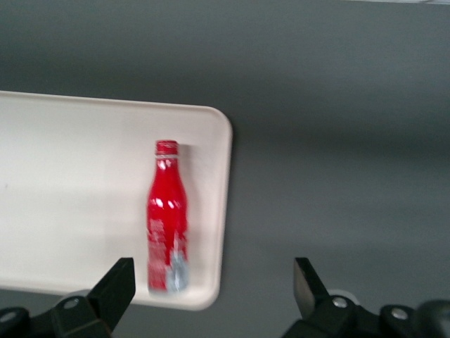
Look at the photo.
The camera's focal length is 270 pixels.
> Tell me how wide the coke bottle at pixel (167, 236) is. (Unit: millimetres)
48
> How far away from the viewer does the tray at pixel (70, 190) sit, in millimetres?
376
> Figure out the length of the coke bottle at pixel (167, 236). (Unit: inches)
7.5
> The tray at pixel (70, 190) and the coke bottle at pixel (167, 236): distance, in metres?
0.161
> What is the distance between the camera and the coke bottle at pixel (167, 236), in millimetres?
332
